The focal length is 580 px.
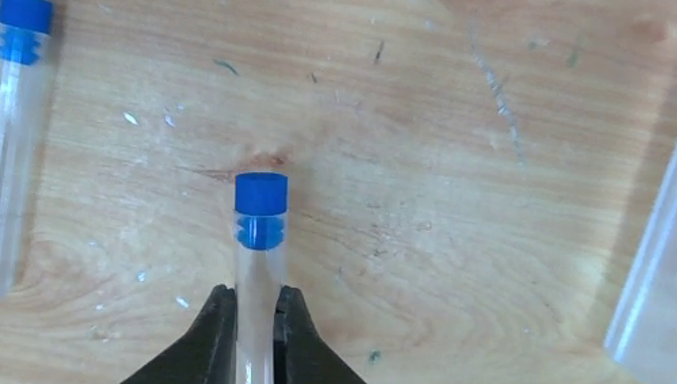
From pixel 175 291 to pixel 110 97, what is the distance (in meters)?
0.058

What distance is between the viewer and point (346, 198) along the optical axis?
0.166 m

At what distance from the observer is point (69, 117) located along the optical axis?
15.7 centimetres

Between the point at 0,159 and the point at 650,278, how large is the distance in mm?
188

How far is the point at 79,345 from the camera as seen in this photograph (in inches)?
6.56

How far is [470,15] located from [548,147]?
0.042 m

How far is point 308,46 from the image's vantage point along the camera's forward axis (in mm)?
159

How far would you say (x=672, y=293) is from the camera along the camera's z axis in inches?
6.86

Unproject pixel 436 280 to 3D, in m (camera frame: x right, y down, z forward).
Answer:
(0.028, 0.026, 0.171)

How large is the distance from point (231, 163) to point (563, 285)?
0.334 ft

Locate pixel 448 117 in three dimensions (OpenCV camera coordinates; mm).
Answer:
(29, -20, 164)

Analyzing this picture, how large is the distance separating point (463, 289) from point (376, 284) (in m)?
0.025

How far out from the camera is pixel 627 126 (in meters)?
0.168

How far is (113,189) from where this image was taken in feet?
0.527

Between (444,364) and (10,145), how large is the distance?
141 millimetres

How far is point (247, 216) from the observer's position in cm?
13.6

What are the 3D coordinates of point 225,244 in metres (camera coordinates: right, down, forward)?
(-0.033, 0.015, 0.165)

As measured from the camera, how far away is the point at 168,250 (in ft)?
0.539
